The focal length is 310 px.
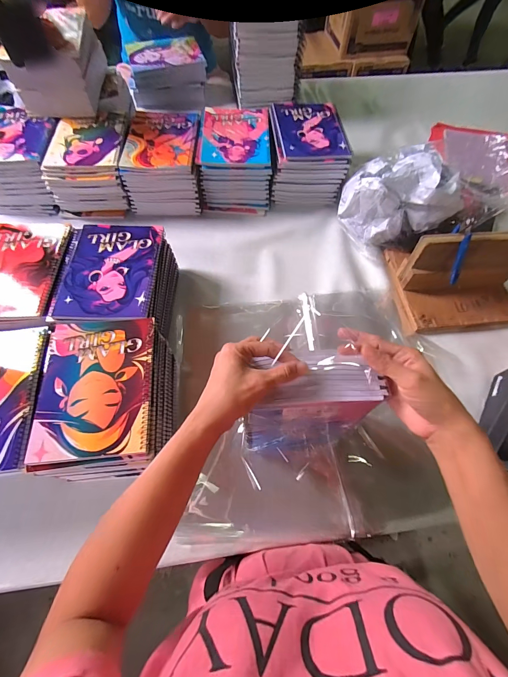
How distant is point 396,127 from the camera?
2.707 ft

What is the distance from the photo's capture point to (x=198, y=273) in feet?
2.133

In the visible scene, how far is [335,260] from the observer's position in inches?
25.90

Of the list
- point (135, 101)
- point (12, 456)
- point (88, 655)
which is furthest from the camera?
point (135, 101)

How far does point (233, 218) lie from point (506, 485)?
67.1 centimetres

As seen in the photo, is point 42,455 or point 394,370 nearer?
point 394,370

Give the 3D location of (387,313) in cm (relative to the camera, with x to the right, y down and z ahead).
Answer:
(26.7, -5.1, 62.4)

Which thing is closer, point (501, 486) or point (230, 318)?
point (501, 486)

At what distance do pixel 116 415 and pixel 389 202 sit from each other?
0.616 meters

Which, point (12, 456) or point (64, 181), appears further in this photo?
point (64, 181)

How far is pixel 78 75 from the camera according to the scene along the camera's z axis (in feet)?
2.073

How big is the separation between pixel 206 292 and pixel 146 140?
14.11 inches

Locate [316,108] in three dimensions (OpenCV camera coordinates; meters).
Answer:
(0.147, -0.537, 0.728)

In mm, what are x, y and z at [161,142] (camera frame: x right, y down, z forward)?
(-197, -418, 662)

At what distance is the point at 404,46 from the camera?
1.619 metres

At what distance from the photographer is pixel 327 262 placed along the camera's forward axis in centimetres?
65.8

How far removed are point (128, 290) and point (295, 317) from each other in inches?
12.07

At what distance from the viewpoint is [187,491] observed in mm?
301

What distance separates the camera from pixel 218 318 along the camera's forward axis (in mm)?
612

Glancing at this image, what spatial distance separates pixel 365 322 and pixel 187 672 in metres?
0.540

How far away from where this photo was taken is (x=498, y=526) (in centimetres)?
28.1

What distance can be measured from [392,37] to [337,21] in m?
0.304

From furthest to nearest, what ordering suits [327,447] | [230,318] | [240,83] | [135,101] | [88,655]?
[135,101] > [240,83] > [230,318] > [327,447] > [88,655]
